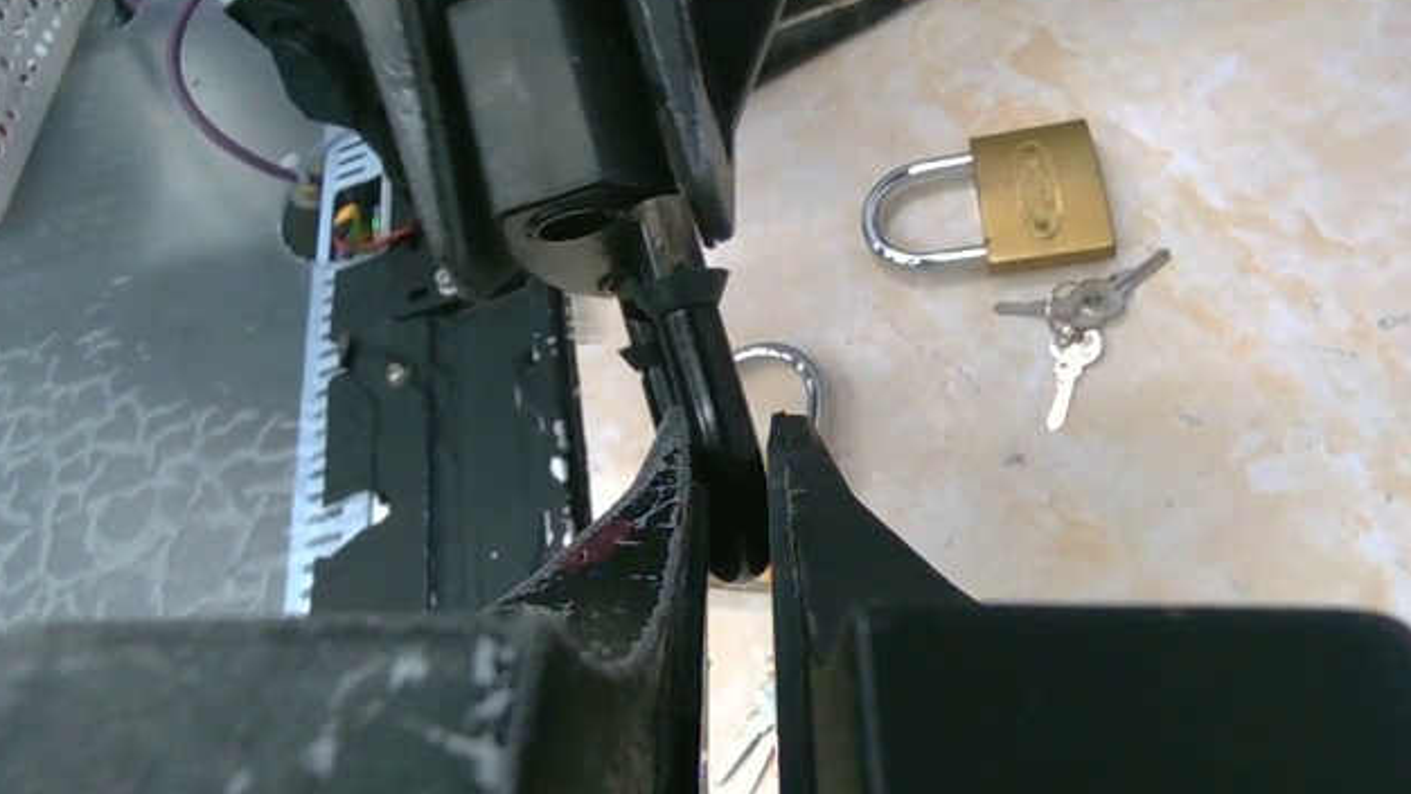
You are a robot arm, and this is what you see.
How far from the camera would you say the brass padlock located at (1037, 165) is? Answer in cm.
about 40.6 centimetres
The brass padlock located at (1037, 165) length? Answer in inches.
about 4.0 inches
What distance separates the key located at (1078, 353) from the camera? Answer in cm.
about 37.3 centimetres
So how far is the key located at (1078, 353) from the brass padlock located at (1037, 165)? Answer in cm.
about 8.3 centimetres
